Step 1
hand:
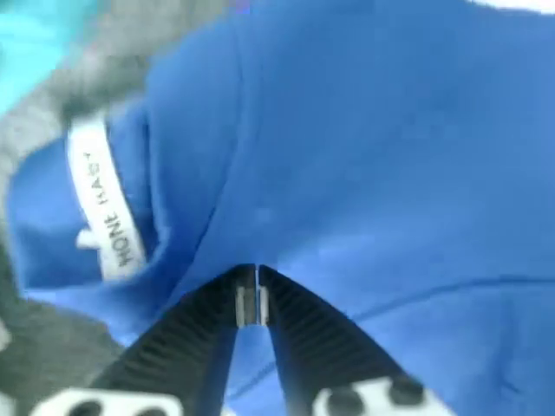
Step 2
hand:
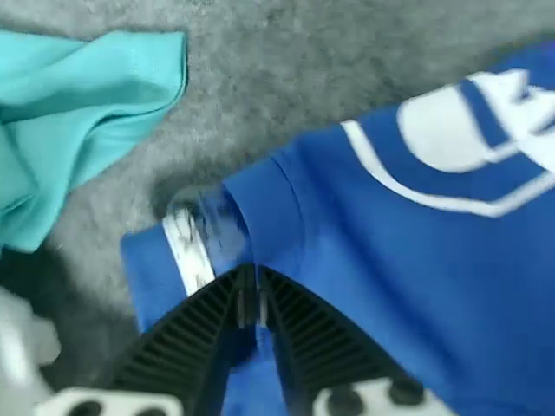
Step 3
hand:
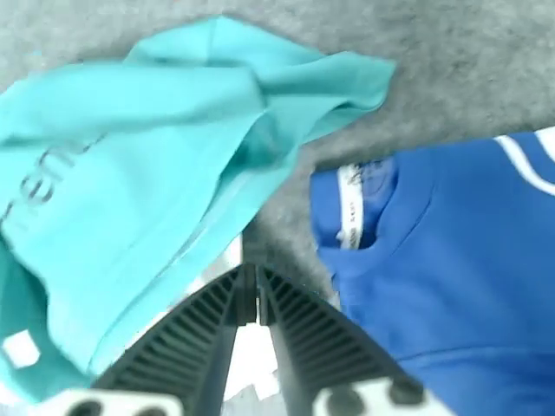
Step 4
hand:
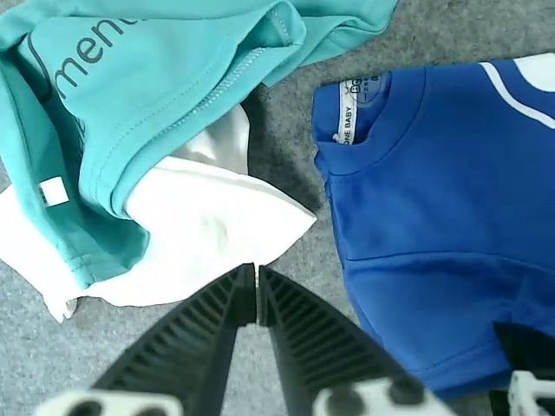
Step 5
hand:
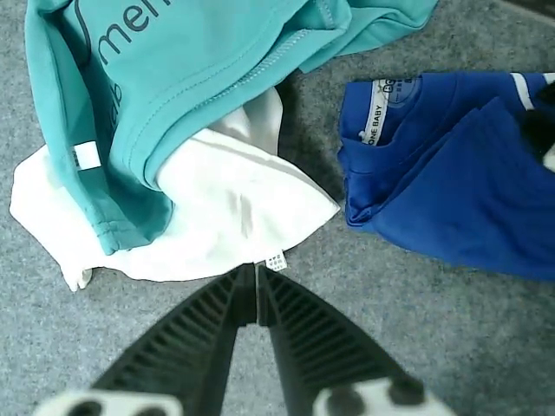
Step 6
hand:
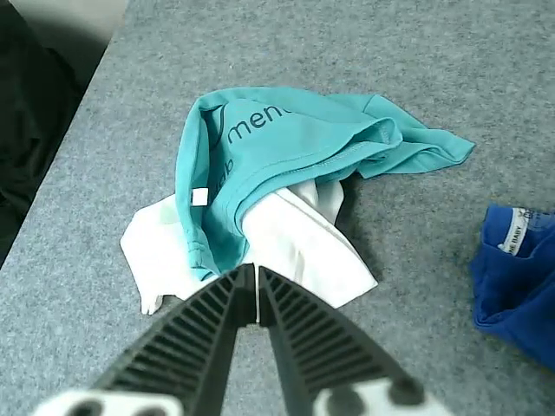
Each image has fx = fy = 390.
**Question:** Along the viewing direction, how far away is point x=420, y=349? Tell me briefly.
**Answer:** The estimated depth of point x=420, y=349 from the camera is 29 centimetres.

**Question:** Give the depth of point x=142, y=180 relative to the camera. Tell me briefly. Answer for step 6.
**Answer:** Measured from the camera, point x=142, y=180 is 43 centimetres away.

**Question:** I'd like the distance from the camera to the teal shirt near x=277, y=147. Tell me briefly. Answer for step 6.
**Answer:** The depth of the teal shirt near x=277, y=147 is 29 centimetres.

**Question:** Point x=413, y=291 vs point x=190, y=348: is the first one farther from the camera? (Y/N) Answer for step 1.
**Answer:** Y

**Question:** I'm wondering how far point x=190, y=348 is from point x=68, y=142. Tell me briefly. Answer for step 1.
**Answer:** Between point x=68, y=142 and point x=190, y=348, the distance is 7 centimetres.

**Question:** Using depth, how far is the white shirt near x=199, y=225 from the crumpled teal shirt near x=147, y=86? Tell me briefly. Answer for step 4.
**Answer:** The white shirt near x=199, y=225 and the crumpled teal shirt near x=147, y=86 are 8 centimetres apart.

